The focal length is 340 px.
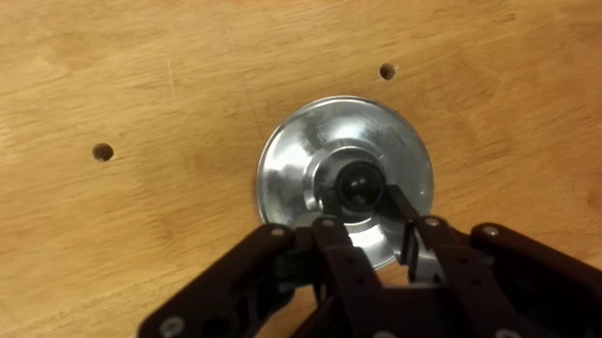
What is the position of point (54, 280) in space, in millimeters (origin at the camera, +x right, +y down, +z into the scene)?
(-125, 55, 174)

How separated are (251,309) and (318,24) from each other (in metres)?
0.158

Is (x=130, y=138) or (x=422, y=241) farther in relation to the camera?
(x=130, y=138)

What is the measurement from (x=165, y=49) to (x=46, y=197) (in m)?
0.098

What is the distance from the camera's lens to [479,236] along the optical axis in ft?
0.398

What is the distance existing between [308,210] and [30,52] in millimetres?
165

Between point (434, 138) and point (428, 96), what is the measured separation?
1.00 inches

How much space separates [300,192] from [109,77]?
0.117 m

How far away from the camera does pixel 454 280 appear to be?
0.090m

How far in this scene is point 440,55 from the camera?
205 millimetres

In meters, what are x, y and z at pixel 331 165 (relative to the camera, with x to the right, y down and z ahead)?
(0.016, -0.003, 0.184)

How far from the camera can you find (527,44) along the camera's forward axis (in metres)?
0.212

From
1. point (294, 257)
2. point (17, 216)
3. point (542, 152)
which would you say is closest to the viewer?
point (294, 257)

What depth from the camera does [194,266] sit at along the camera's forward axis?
0.599 ft

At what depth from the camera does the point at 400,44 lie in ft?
0.662

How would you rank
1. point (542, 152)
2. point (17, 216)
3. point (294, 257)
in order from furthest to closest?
point (542, 152)
point (17, 216)
point (294, 257)

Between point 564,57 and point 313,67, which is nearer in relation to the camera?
point 313,67

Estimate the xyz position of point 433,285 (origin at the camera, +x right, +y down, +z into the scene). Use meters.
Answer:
(0.038, 0.033, 0.099)

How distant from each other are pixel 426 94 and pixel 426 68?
0.050 feet

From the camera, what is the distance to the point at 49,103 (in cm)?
17.7

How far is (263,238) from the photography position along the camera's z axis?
0.115 meters

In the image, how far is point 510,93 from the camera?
0.209 m

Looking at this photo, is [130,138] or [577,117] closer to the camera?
[130,138]
